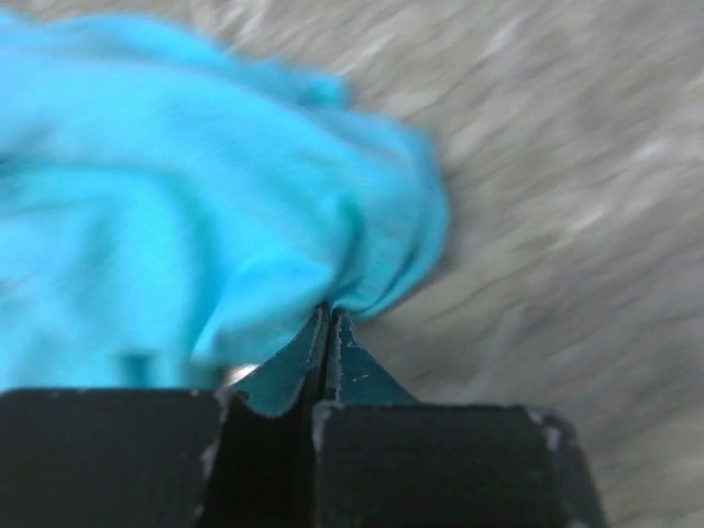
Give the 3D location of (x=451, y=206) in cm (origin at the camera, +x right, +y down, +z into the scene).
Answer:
(3.6, -2.2, 15.4)

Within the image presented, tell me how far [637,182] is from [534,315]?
0.06 m

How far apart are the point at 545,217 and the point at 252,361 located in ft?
0.37

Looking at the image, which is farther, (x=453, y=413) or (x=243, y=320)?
(x=243, y=320)

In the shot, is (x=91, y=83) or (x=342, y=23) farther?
(x=342, y=23)

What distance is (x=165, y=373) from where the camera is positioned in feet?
0.46

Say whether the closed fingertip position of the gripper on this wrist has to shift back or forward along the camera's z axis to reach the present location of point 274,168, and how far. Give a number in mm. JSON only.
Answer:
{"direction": "back", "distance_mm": 20}

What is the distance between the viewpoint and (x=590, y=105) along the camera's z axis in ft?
0.49

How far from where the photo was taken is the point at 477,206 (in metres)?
0.15

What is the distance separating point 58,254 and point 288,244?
0.07 m

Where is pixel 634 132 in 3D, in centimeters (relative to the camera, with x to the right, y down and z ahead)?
(9.8, -4.6, 14.7)

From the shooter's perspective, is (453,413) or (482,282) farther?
(482,282)

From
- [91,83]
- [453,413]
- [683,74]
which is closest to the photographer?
[453,413]

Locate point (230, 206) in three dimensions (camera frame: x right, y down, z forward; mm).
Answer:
(-37, -19, 133)

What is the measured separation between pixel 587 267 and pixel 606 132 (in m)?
0.05

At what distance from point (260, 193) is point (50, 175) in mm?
70

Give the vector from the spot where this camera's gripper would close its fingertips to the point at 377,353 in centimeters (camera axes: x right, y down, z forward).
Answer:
(1.5, 1.3, 0.1)

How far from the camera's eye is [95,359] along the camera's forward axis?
5.41 inches

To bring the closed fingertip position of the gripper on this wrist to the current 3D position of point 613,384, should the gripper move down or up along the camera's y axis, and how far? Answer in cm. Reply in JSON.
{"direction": "down", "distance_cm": 2.0}

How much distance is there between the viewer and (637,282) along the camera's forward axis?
0.14 metres

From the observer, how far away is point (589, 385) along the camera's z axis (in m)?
0.14

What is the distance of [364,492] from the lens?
29mm

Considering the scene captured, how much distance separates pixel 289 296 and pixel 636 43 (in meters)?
0.15

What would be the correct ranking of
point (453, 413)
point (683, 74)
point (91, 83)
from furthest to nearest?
point (683, 74)
point (91, 83)
point (453, 413)

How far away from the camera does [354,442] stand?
0.03 m

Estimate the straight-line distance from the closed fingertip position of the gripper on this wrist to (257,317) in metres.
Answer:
0.03

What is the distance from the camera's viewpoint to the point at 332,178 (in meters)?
0.13
